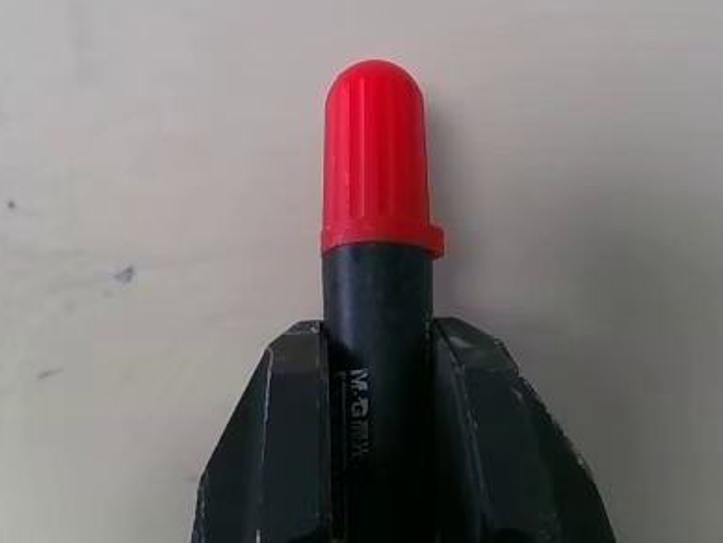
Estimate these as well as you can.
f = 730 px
Check whether the distance from the camera to the marker at (378, 211) exceeds 5.6 cm. (yes/no)
yes

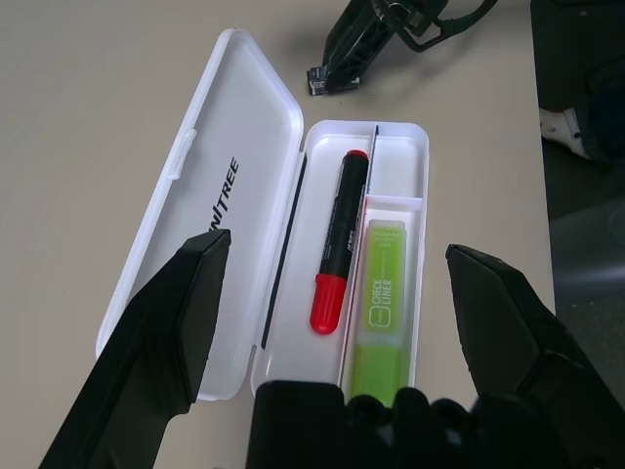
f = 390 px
Check whether the distance from the camera to the lid at (201, 215) exceeds 12 cm. (yes/no)
yes

